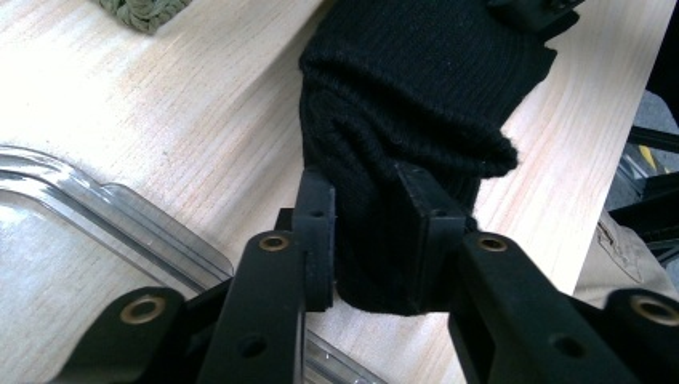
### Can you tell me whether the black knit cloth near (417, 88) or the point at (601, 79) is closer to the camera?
The black knit cloth near (417, 88).

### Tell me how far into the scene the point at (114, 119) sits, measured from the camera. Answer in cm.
10.2cm.

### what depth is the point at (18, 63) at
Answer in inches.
3.8in.

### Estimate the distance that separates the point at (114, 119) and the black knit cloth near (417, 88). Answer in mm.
91mm.

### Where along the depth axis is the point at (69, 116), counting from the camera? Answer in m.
0.099m.

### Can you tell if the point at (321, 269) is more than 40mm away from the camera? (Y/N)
Y.

